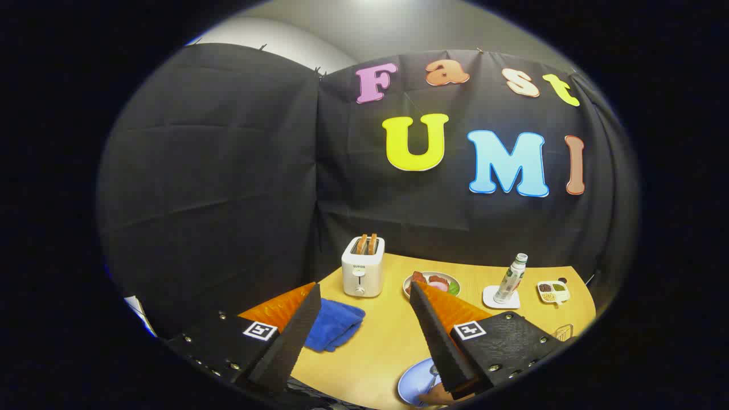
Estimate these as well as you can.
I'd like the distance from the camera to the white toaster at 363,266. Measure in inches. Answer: 20.0 inches
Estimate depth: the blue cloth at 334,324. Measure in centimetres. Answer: 32.4 centimetres
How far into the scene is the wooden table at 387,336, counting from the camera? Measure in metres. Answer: 0.359 metres
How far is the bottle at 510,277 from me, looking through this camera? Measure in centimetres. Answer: 41.7 centimetres
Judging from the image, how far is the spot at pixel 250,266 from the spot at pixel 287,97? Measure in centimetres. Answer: 113.4 centimetres
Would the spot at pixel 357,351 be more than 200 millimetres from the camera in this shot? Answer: Yes
